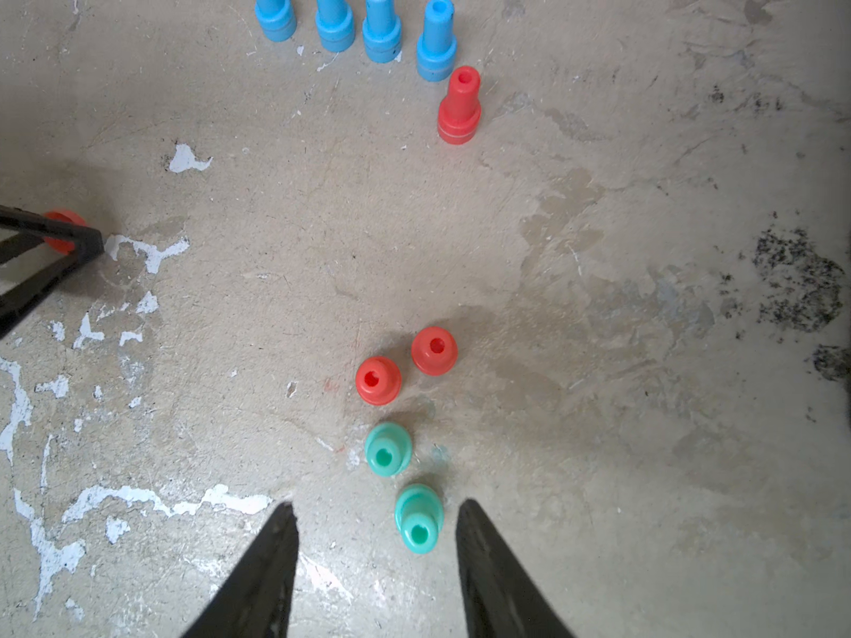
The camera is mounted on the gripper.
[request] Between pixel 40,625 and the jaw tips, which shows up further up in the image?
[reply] In the image, the jaw tips appear further up.
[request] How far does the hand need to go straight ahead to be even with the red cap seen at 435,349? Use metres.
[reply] For the fingertips to be even with the red cap seen at 435,349, the arm must advance 0.098 m.
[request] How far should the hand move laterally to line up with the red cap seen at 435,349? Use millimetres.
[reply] Measured sideways from the fingers, the position of the red cap seen at 435,349 is 30 mm right.
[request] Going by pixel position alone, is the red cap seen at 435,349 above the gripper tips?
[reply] Yes.
